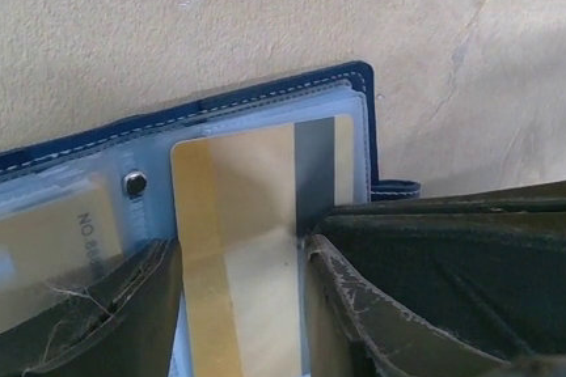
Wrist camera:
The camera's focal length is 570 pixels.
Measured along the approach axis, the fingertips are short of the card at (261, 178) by 21 millimetres.
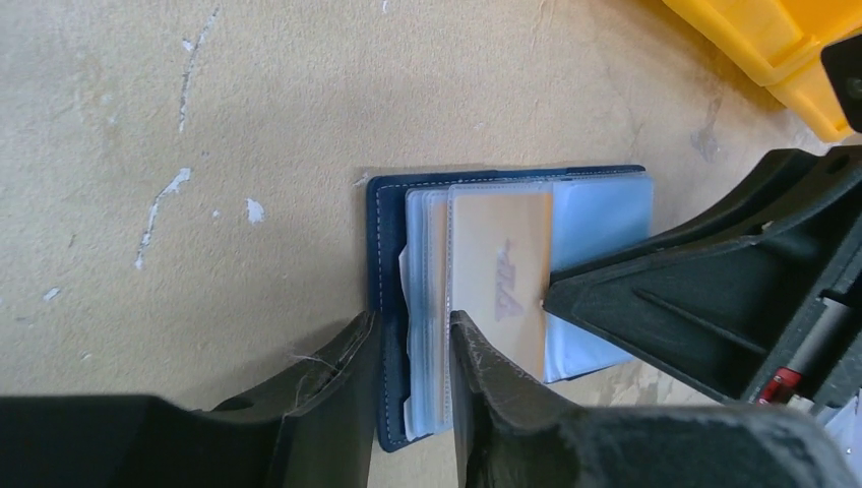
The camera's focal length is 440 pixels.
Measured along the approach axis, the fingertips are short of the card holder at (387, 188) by 37 millimetres.
